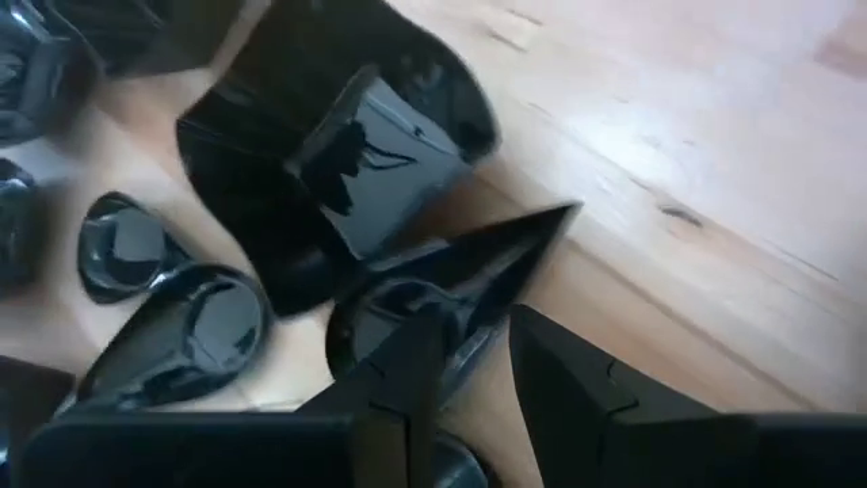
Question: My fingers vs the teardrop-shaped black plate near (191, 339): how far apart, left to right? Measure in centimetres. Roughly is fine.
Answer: 11 to the left

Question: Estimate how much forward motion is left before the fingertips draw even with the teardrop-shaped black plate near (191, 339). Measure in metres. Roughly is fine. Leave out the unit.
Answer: 0.05

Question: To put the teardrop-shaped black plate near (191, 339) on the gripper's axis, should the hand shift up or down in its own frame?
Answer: down

